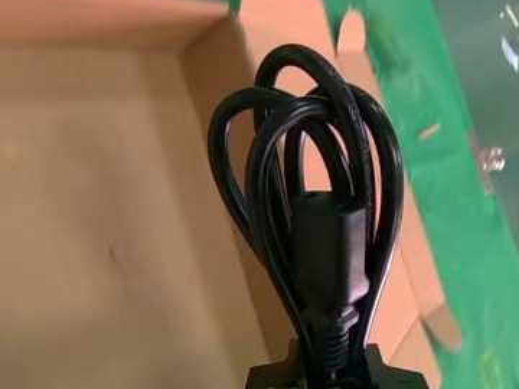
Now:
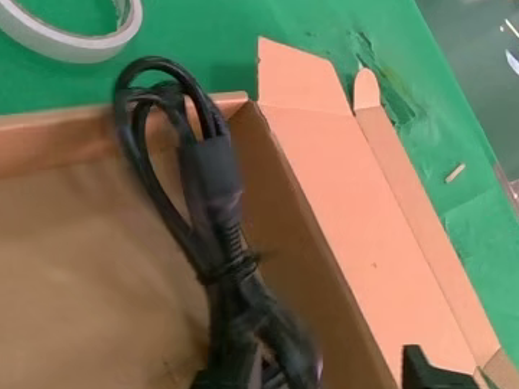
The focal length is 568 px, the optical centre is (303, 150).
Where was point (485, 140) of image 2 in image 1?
[463, 106]
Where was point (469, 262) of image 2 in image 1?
[428, 218]
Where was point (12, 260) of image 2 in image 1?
out of view
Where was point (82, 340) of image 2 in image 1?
[28, 214]
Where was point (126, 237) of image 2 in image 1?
[86, 124]
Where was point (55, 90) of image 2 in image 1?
out of view
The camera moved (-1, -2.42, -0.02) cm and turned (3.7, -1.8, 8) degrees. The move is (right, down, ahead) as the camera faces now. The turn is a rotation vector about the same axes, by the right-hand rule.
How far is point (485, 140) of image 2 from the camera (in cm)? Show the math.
In image 1: (463, 106)
Lens distortion: small
Corrected for the turn = (463, 106) rotated by (-3.7, 1.8, -8) degrees = (476, 119)
Disparity in y = 119 − 140 = -21 px
Pixels from centre = 119 − 150 = -31 px
Depth = (focal length × move down − pixels from centre × move ahead) ÷ disparity = (568 × (-2.42) − (-31) × (-0.02)) ÷ (-21) = (-1374.56 − 0.62) ÷ (-21) = -1375.18 ÷ (-21) = 65.5 cm
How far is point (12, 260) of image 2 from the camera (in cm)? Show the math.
In image 1: out of view, so can't triangulate
Depth ≈ 24.7 cm
